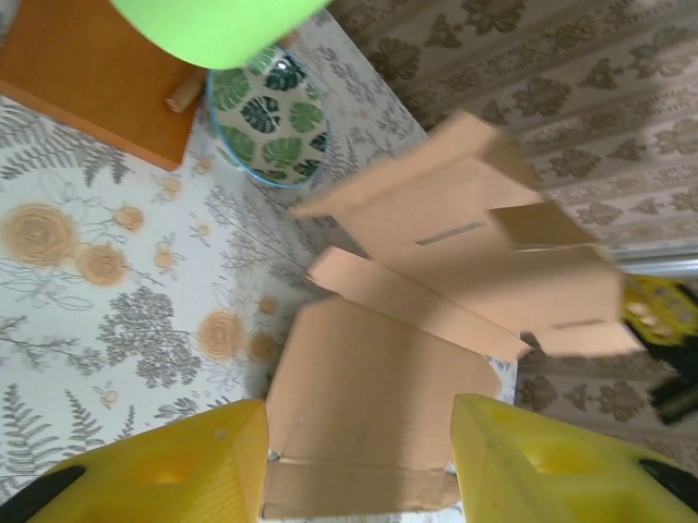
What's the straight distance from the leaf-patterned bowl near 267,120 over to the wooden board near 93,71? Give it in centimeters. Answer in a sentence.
The segment joining the leaf-patterned bowl near 267,120 and the wooden board near 93,71 has a length of 14.9 centimeters.
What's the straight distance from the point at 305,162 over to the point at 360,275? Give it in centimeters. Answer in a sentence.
The segment joining the point at 305,162 and the point at 360,275 has a length of 11.4 centimeters.
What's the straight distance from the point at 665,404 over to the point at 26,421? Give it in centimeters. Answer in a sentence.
The segment joining the point at 665,404 and the point at 26,421 has a length of 42.6 centimeters.
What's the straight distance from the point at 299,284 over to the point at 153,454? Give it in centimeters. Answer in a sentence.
The segment joining the point at 299,284 and the point at 153,454 has a length of 35.4 centimeters.
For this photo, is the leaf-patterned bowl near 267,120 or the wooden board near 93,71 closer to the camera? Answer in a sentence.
Of the wooden board near 93,71 and the leaf-patterned bowl near 267,120, the one nearer the lens is the wooden board.
